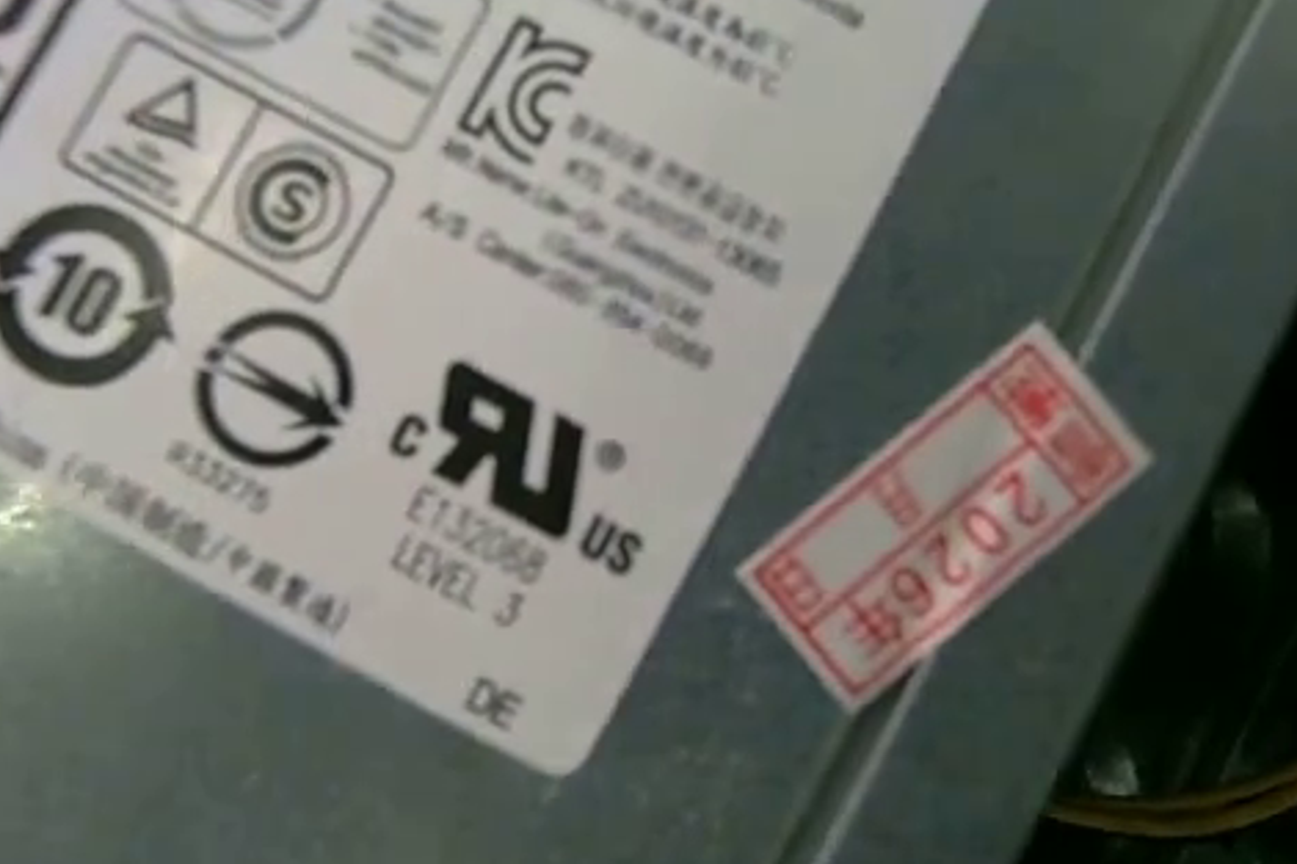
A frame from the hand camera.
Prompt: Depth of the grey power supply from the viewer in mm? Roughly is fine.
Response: ~40 mm.

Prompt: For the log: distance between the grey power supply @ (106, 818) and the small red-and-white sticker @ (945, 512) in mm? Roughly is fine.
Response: ~33 mm.

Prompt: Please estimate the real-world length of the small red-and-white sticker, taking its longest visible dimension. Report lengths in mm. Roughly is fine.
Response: ~15 mm.

